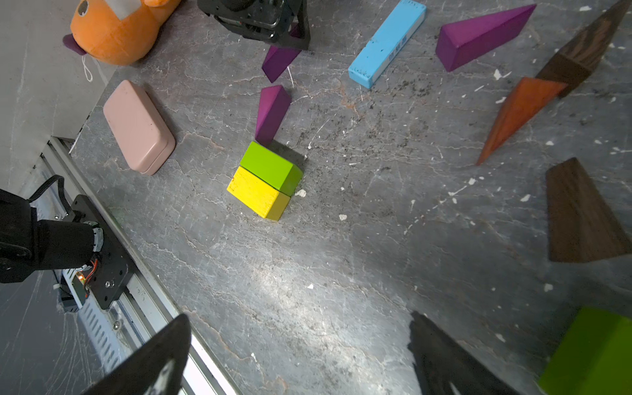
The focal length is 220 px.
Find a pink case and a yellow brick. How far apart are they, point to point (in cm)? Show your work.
Pink case: at (145, 140), depth ~ 31.1 cm
Yellow brick: at (260, 196), depth ~ 22.7 cm
Offset across the image ~ 19.2 cm
Depth offset = 31.1 - 22.7 = 8.4 cm
Straight-line distance = sqrt(offset across the image**2 + depth offset**2) = sqrt(19.2**2 + 8.4**2) = 21.0 cm
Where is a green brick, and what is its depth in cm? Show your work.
Position in the image: (262, 162)
Edges: (244, 153), (297, 184)
Size in the image = sqrt((297 - 244)**2 + (184 - 153)**2) = 61 px
True size ~ 6.6 cm
Depth = focal length * true size / size in the image = 220 * 6.6 / 61 = 23.8 cm
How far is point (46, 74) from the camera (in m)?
0.433
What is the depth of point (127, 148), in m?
0.322
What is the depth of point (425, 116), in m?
0.213
